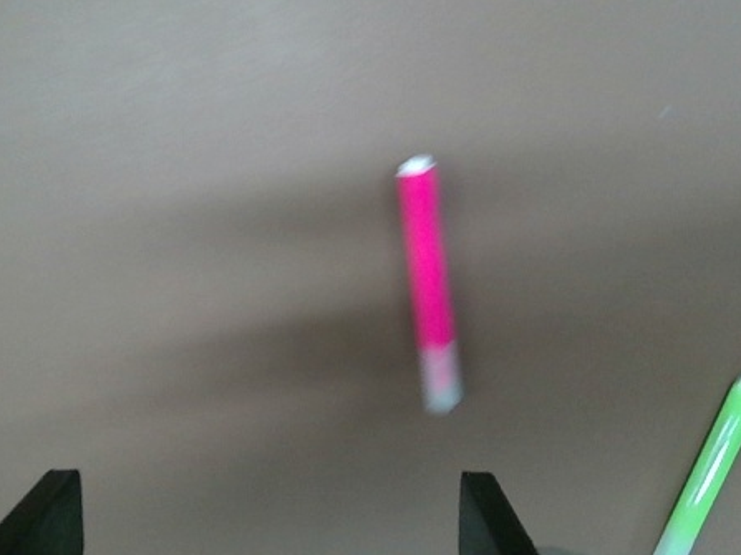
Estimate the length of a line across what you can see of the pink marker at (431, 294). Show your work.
Physical span ≈ 13.9 cm
Edges: (414, 156), (446, 411)
Apparent span = √((446 - 414)² + (411 - 156)²) = 257 px
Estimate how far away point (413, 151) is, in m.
0.318
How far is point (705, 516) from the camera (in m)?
0.369
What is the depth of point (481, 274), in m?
0.333
